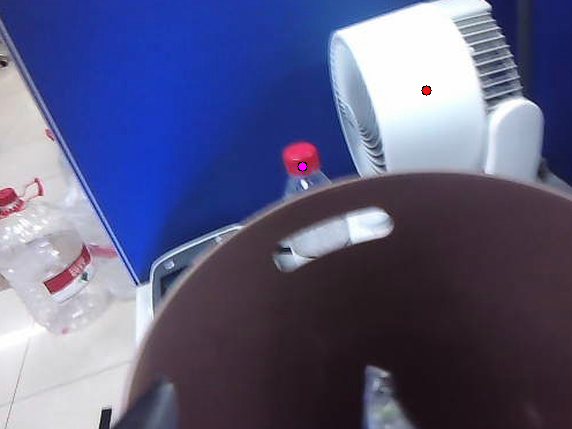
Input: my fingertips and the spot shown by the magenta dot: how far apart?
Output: 39.8cm
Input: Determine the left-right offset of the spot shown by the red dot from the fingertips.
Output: right: 9.9cm
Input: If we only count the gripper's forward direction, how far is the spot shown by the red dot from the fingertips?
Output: 38.5cm
